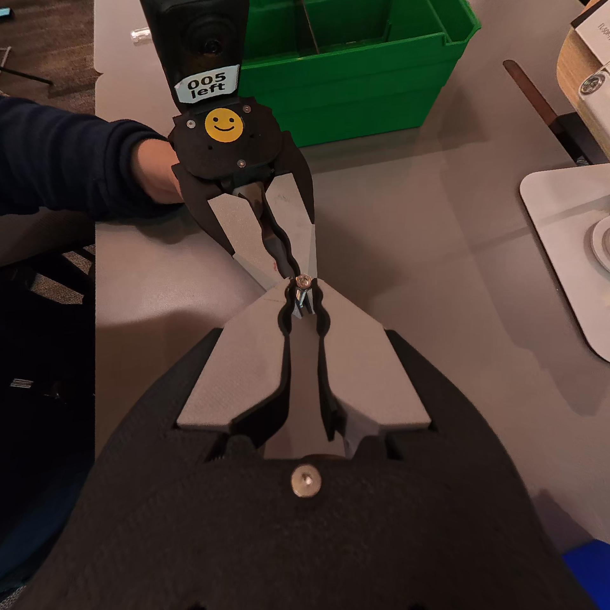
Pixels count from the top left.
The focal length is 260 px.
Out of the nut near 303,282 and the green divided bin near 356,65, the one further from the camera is the green divided bin.
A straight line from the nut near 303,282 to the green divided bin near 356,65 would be 9.5 inches long.
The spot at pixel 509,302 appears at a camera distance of 10.3 inches.
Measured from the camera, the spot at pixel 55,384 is 11.4 inches away.
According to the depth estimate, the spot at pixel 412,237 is 11.3 inches from the camera.
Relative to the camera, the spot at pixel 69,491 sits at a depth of 11.6 inches.
